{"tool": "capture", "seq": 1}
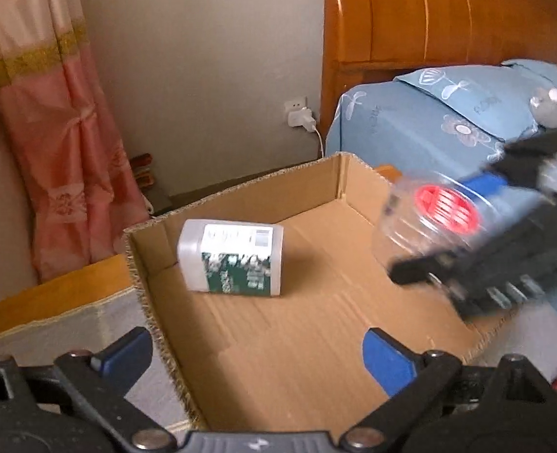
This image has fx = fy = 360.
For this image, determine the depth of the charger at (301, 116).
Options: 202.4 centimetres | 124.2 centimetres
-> 124.2 centimetres
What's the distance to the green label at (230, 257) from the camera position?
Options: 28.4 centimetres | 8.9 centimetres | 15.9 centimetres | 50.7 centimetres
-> 28.4 centimetres
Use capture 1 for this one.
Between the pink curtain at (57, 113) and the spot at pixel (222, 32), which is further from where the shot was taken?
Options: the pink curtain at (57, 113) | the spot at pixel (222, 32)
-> the spot at pixel (222, 32)
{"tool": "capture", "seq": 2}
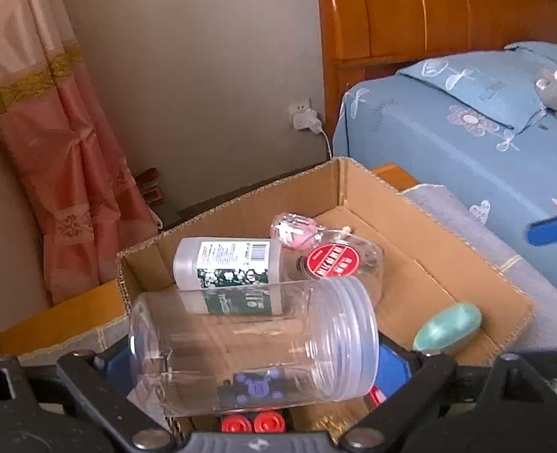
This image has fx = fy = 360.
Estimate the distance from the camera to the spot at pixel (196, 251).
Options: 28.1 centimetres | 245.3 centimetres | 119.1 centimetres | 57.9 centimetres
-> 28.1 centimetres
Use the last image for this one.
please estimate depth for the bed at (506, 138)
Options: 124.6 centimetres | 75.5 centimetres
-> 75.5 centimetres
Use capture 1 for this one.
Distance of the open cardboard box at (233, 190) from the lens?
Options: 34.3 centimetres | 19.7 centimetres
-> 34.3 centimetres
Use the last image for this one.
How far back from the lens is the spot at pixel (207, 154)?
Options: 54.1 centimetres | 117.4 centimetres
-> 117.4 centimetres
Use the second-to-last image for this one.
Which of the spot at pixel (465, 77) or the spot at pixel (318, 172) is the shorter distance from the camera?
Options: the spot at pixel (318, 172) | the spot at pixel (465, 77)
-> the spot at pixel (318, 172)
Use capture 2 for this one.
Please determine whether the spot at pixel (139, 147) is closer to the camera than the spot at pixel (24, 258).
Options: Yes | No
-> No
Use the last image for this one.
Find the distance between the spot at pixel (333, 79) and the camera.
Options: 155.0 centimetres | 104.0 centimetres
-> 104.0 centimetres
